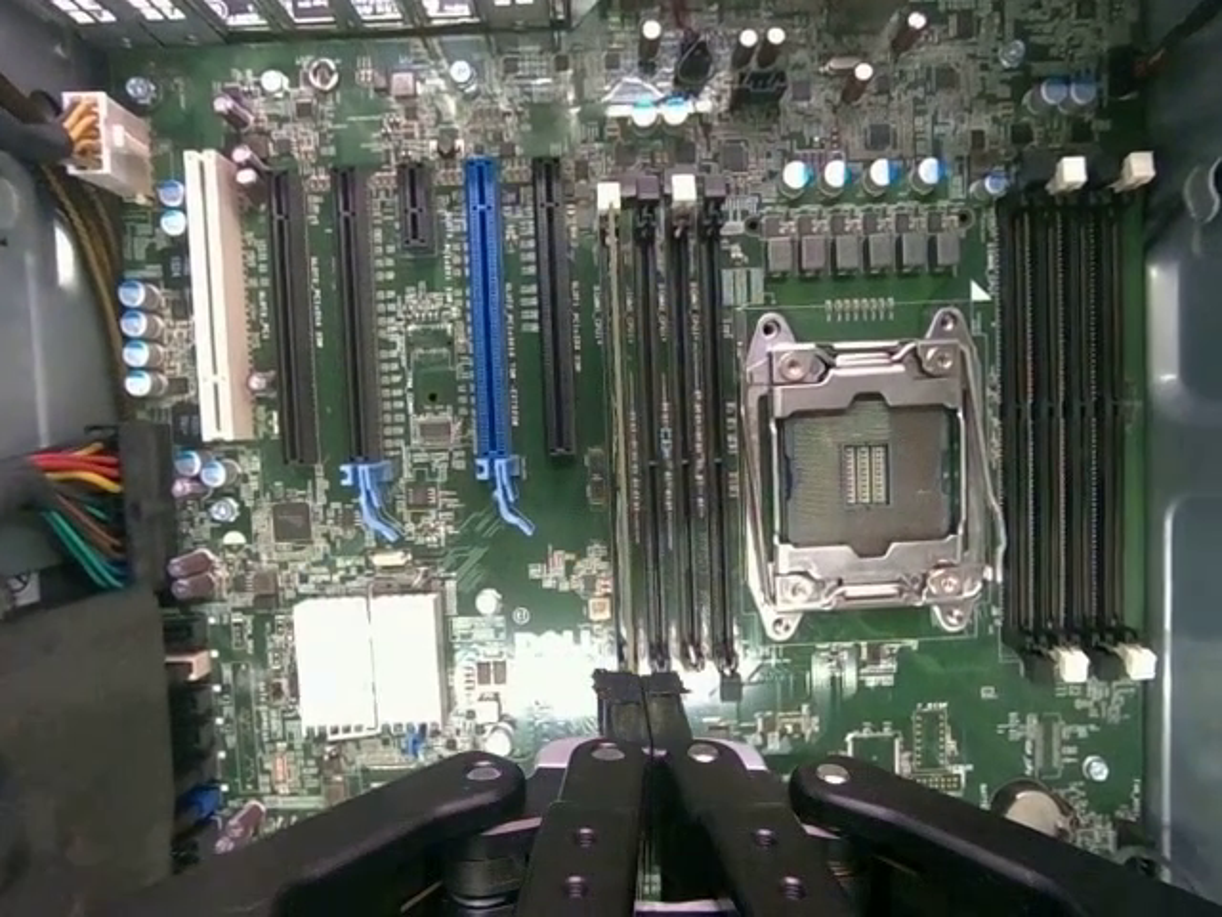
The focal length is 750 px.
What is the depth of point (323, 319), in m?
0.24
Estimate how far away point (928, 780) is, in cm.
24.5
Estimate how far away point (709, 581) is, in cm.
23.9
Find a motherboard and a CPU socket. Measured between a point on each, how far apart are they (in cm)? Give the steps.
Motherboard: pixel (694, 339), depth ≈ 23.6 cm
CPU socket: pixel (871, 501), depth ≈ 23.7 cm
Offset across the image ≈ 7.6 cm
Depth offset = 23.7 - 23.6 = 0.1 cm
Straight-line distance = sqrt(offset across the image^2 + depth offset^2) = sqrt(7.6^2 + 0.1^2) = 7.6 cm
